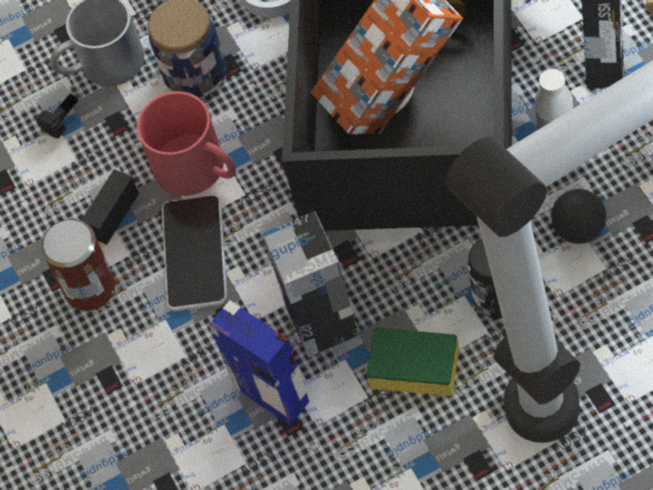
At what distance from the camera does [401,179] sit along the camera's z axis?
2.638 metres

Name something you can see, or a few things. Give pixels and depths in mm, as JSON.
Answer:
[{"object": "ball", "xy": [579, 216], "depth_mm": 2645}]

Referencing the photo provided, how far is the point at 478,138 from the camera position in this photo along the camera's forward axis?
2786mm

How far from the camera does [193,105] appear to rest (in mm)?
2777

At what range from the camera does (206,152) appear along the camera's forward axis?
9.026 feet

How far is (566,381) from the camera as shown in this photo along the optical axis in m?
2.483

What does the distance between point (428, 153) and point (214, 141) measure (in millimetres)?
313

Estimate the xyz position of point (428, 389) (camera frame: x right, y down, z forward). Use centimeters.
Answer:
(12.0, 17.0, 261.6)

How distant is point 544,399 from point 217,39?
67.5 centimetres

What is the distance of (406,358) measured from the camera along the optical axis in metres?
2.614

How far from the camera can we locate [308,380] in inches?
104.63

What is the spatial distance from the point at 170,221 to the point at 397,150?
34.4cm

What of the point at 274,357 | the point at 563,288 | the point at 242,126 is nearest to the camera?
the point at 274,357

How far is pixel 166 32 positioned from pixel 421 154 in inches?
15.90

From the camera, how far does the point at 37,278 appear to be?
2777 millimetres

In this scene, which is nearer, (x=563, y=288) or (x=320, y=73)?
(x=563, y=288)

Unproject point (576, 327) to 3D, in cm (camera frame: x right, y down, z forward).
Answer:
(29.7, 9.8, 264.4)

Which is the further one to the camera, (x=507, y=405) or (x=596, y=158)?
(x=596, y=158)
